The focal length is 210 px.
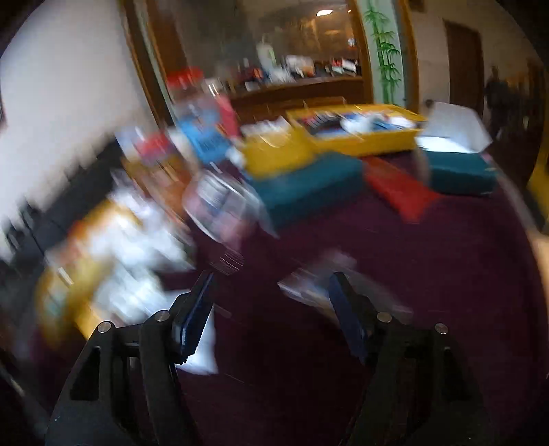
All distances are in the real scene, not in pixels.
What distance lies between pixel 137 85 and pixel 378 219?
1.971m

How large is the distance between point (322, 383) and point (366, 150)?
329 mm

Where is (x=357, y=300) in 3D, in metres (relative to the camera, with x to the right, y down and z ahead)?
(0.037, 0.034, 0.084)

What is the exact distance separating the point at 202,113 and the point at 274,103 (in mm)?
728

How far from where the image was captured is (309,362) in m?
0.141

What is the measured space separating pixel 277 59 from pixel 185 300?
1.277 meters

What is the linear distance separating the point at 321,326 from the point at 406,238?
5.35 inches

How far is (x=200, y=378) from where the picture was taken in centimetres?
14.3

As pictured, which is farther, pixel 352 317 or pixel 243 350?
pixel 243 350

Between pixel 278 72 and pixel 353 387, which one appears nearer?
pixel 353 387

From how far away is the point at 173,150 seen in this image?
0.288 metres

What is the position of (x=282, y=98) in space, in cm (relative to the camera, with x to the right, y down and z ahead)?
(5.5, -63.4, 93.1)

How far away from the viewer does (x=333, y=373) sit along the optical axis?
12.9 centimetres

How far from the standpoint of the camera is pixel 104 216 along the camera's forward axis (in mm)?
351

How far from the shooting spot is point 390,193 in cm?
24.2

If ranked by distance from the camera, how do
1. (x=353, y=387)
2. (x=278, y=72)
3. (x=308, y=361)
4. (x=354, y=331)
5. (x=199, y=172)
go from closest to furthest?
(x=354, y=331) < (x=353, y=387) < (x=308, y=361) < (x=199, y=172) < (x=278, y=72)

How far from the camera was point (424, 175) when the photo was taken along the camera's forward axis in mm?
248

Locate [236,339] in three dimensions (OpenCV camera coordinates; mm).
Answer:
(-32, 105, 169)

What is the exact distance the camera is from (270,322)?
176mm

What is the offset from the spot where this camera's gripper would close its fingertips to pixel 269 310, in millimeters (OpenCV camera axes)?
(-4, 44, 57)

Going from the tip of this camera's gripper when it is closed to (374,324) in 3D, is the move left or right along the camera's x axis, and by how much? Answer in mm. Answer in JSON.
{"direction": "right", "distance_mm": 38}

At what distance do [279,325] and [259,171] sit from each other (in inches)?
7.42

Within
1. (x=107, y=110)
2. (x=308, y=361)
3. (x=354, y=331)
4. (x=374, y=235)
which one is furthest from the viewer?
(x=107, y=110)

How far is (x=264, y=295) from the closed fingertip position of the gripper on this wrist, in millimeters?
78

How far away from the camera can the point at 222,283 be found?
22.0 cm

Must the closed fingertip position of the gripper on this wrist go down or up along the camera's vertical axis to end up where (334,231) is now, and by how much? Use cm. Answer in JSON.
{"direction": "up", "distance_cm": 2.8}

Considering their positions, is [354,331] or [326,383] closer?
[354,331]
